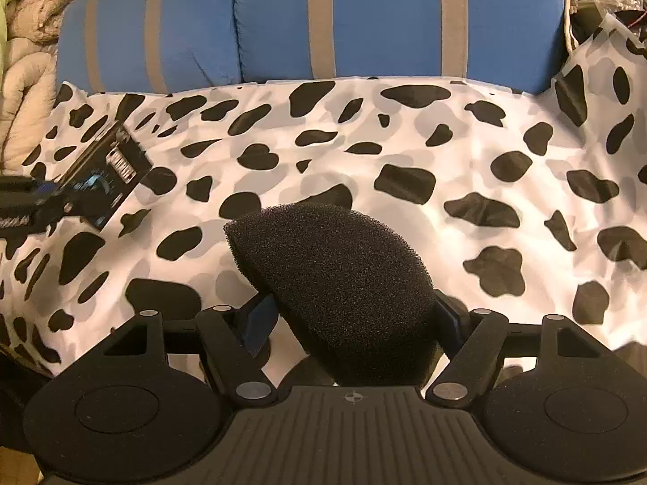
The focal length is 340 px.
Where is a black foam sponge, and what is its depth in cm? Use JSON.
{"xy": [351, 288], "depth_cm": 12.0}
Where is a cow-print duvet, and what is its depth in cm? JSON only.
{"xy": [572, 199], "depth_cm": 33.8}
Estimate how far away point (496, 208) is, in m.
0.344
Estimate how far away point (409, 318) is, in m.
0.115
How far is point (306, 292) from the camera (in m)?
0.120
